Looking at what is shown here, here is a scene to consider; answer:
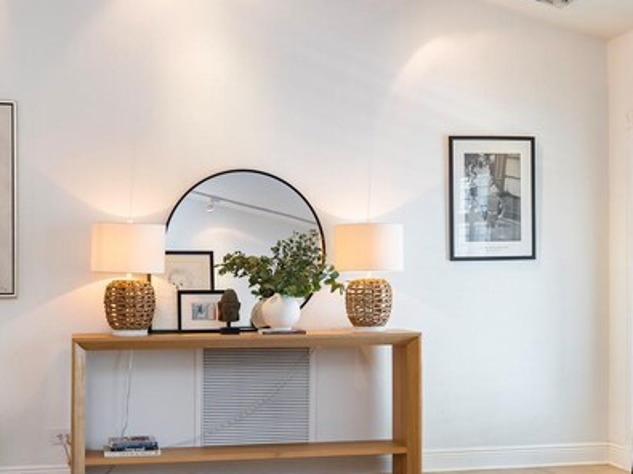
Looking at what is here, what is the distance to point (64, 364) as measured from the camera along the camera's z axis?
212 inches

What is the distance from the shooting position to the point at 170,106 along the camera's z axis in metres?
5.57

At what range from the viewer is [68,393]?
5.38 meters

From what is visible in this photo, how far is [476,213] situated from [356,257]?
2.96 ft

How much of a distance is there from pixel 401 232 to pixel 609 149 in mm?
1514

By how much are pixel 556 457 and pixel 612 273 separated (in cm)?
113

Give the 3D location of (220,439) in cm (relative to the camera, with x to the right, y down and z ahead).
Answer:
(-52, 110, 557)

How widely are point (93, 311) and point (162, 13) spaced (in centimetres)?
164

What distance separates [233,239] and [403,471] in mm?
1553

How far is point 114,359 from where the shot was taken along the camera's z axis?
5.45 m

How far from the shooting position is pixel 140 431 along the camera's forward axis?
17.9ft

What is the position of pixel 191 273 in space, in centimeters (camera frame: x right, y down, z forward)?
(-67, 19, 550)

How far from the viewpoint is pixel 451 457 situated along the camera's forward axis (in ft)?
19.2

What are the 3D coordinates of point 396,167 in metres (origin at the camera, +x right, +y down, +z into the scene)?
(0.45, -0.39, 5.86)

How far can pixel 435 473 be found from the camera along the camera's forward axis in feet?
19.0

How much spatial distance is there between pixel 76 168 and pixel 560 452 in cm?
321

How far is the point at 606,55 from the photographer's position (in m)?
6.18

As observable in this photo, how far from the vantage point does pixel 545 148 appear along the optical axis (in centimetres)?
609
